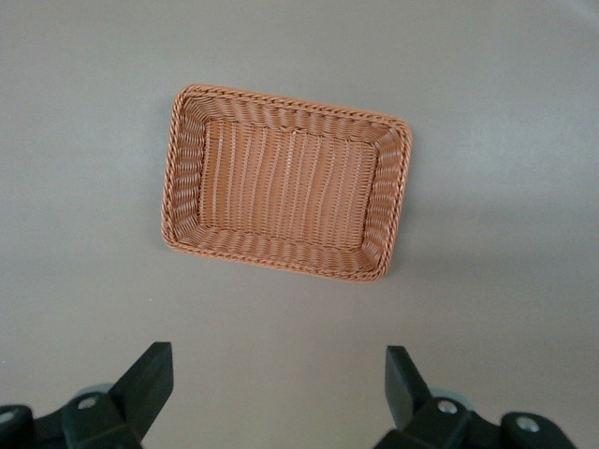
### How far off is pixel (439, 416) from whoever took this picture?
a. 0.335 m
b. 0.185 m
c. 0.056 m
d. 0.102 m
d

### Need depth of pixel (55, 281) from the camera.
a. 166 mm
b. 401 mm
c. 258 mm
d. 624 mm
d

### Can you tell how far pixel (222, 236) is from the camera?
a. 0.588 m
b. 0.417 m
a

